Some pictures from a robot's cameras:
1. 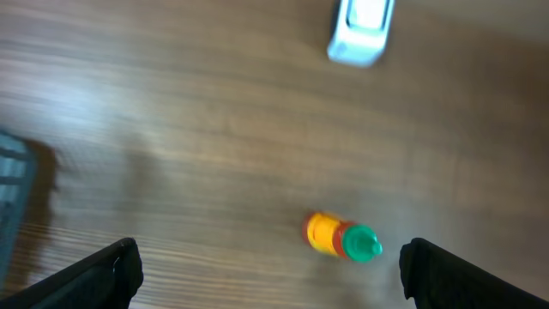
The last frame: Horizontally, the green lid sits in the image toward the right.
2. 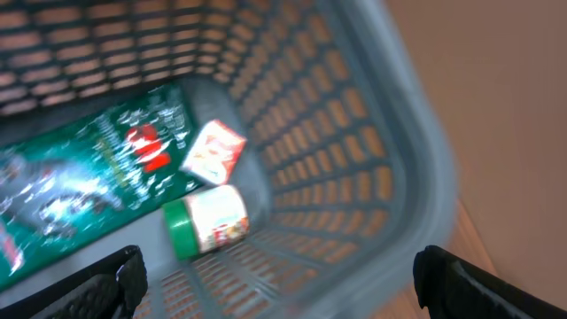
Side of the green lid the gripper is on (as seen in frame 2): right
